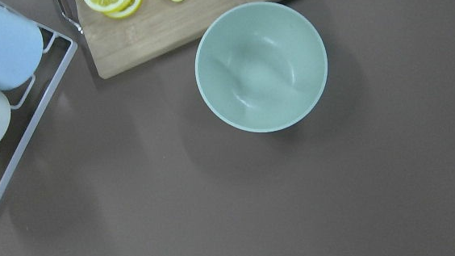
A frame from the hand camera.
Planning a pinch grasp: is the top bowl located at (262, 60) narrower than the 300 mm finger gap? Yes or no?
yes
